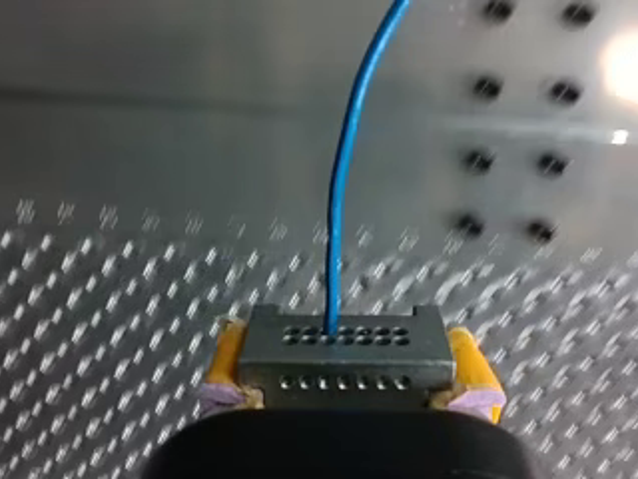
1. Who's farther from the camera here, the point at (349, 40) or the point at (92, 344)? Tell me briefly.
The point at (92, 344), by depth.
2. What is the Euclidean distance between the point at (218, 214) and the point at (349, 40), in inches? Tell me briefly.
Roughly 3.8 inches in a straight line.
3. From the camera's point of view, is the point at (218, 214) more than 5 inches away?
Yes.
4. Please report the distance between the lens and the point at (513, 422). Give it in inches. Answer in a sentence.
It's 11.7 inches away.
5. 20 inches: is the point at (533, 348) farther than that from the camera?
No.
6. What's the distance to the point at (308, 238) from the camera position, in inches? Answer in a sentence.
The camera is 10.8 inches from the point at (308, 238).
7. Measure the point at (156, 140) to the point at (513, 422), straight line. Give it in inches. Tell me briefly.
roughly 8.6 inches
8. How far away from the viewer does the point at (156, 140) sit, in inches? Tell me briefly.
10.5 inches, roughly.
